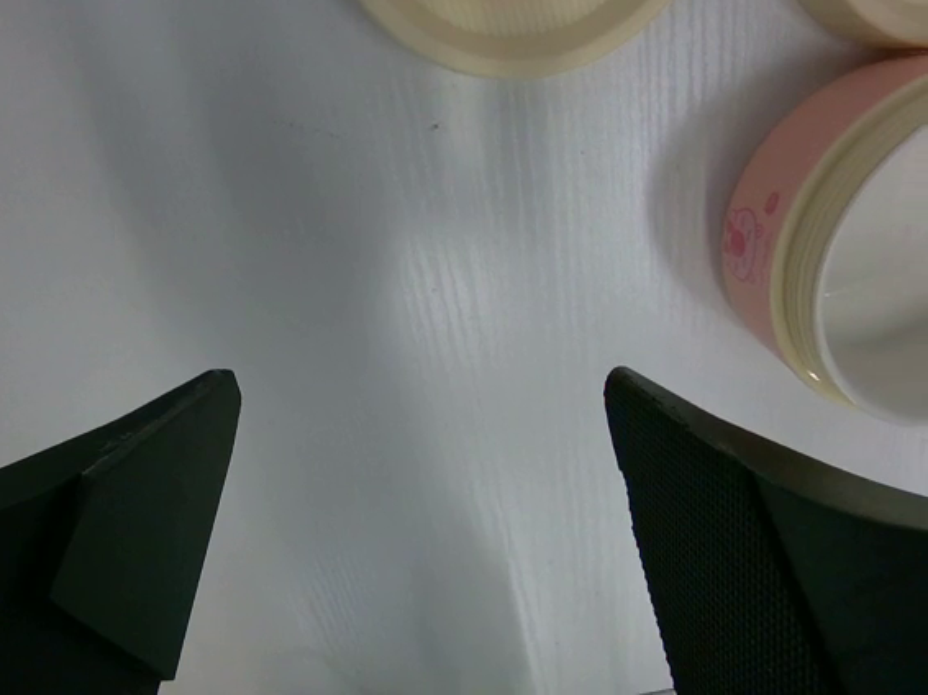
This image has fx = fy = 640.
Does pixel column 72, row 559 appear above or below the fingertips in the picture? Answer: In the picture, pixel column 72, row 559 is below the fingertips.
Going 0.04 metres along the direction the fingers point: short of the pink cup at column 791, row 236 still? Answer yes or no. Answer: yes
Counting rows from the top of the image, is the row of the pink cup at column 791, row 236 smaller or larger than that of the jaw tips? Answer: The row number is smaller for the pink cup at column 791, row 236.
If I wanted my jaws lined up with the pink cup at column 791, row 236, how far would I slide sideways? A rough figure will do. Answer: Relative to the jaws, the side-to-side position of the pink cup at column 791, row 236 is 11 centimetres right.
